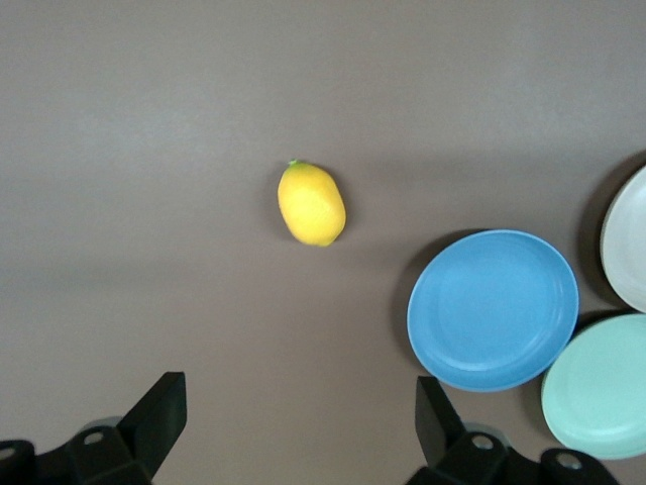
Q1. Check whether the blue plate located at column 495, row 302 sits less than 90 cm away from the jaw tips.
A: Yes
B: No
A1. A: Yes

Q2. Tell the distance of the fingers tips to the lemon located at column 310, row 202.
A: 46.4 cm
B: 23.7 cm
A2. B: 23.7 cm

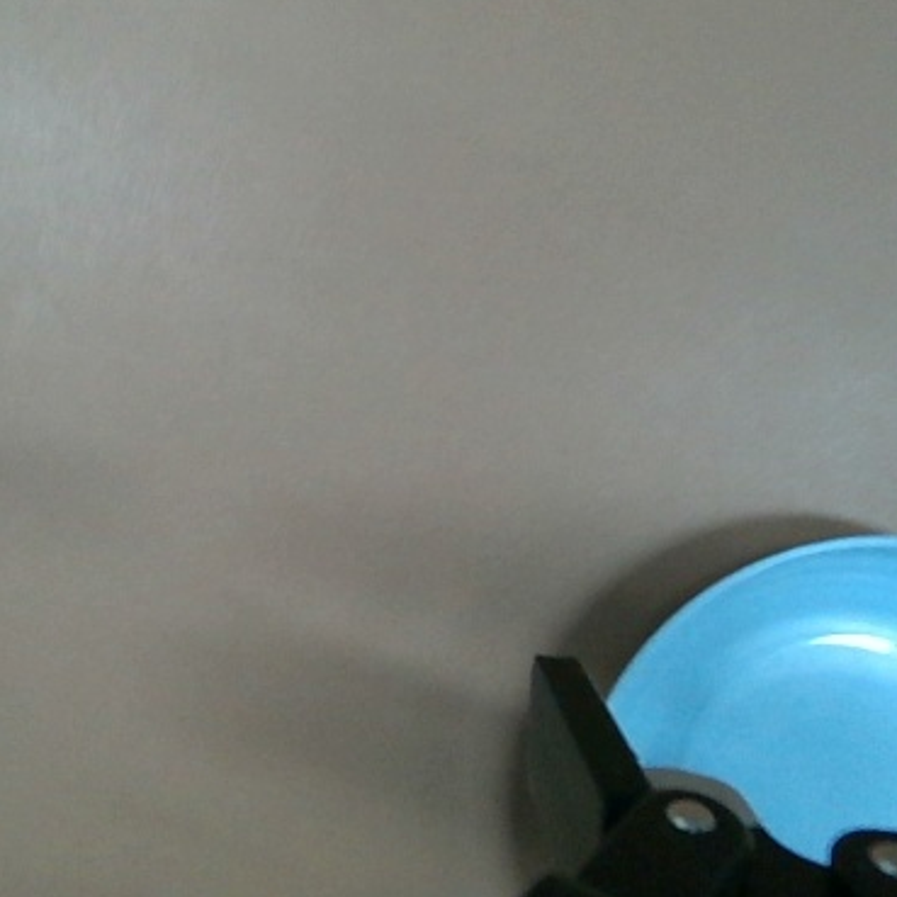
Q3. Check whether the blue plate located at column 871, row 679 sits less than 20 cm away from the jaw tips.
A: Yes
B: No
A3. B: No

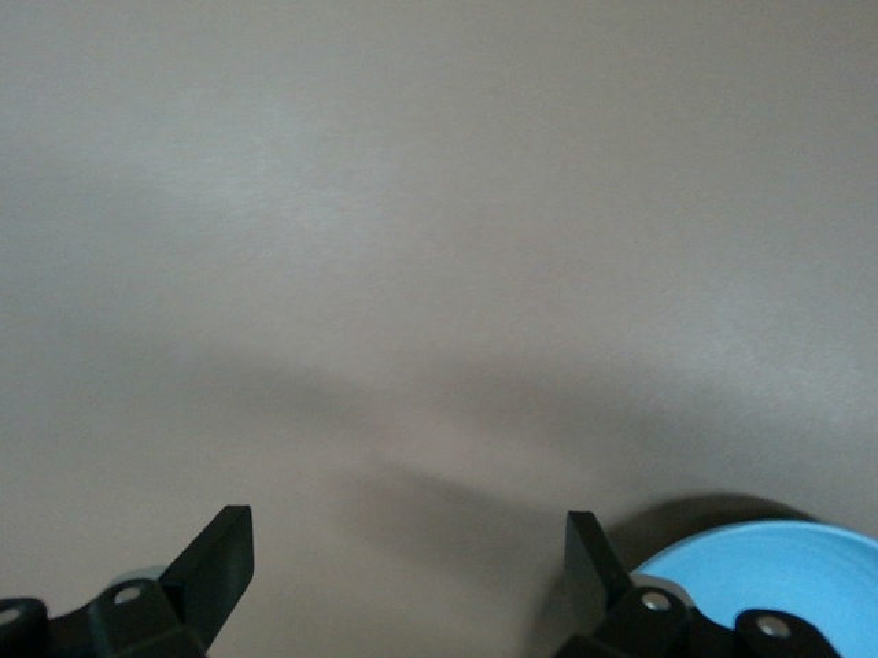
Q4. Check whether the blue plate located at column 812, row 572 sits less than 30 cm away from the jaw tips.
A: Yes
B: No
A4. A: Yes

